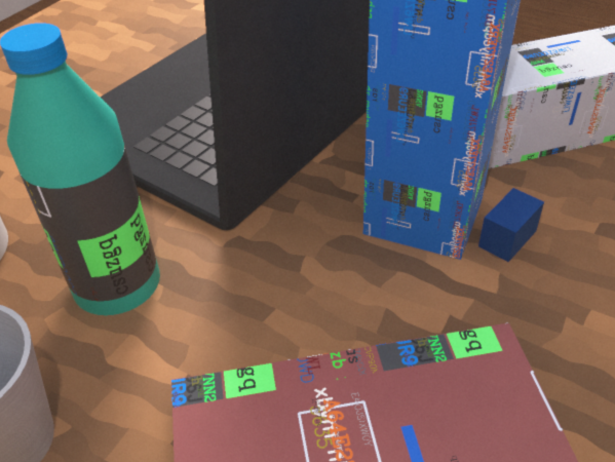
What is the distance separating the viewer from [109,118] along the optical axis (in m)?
0.377

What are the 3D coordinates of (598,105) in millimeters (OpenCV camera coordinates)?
(233, -101, 533)

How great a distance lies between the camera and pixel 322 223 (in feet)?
1.664

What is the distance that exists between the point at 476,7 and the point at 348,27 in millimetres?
169

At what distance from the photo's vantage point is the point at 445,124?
0.404 meters

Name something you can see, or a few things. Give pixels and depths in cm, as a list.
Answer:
- block (510, 224): 45.7 cm
- bottle (77, 176): 36.9 cm
- laptop (259, 94): 44.4 cm

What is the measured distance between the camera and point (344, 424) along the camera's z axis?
1.208 ft

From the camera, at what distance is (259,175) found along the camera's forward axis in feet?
1.628

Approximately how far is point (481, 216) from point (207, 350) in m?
0.229

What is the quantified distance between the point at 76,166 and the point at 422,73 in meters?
0.202

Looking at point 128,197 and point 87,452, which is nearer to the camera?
point 87,452

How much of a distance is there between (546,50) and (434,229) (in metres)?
0.196

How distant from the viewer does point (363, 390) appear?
0.383m

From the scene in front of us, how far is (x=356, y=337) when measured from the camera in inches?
16.90

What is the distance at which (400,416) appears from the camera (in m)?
0.370

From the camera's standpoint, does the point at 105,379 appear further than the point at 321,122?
No

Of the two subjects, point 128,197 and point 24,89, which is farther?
point 128,197

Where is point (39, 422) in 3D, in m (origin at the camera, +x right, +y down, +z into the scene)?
(-0.144, 0.103, 0.360)
